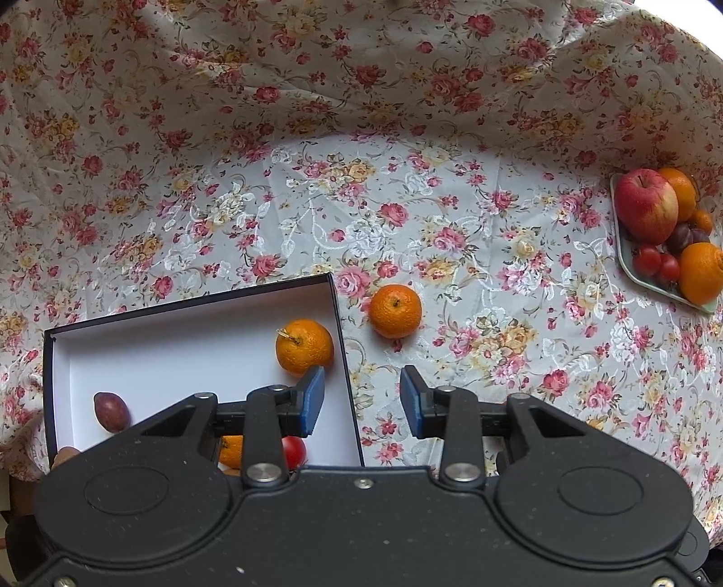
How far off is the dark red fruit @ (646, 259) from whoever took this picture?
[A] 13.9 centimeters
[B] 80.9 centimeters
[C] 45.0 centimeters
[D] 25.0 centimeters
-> [D]
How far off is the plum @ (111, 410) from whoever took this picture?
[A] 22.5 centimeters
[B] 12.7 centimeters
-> [A]
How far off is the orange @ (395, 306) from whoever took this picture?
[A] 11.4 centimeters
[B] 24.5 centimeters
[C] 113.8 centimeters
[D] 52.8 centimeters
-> [B]
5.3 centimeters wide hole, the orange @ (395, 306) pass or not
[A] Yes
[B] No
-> [A]
